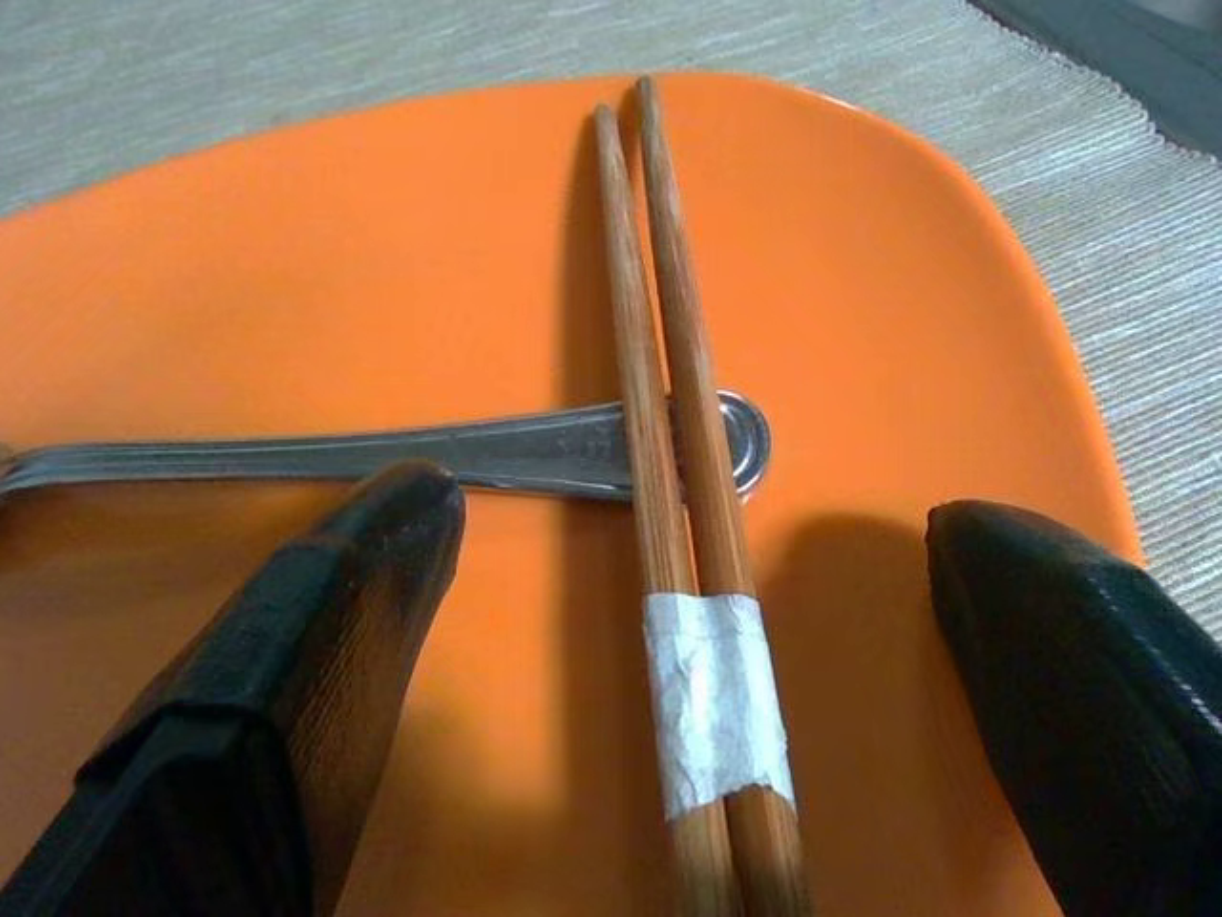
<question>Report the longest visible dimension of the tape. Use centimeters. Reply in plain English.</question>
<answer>It comes to about 2.1 centimeters.</answer>
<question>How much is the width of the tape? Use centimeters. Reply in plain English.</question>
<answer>Approximately 1.3 centimeters.</answer>
